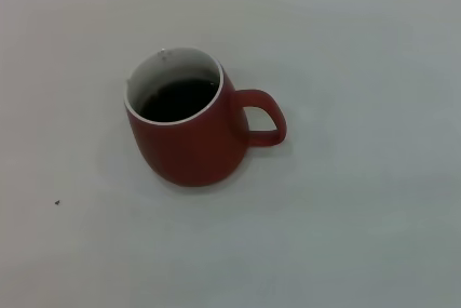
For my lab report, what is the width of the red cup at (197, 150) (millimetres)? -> 92 mm.
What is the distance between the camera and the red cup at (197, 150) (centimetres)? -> 53 cm.
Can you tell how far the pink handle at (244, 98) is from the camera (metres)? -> 0.54 m.
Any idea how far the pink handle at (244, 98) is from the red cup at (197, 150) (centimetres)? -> 6 cm.
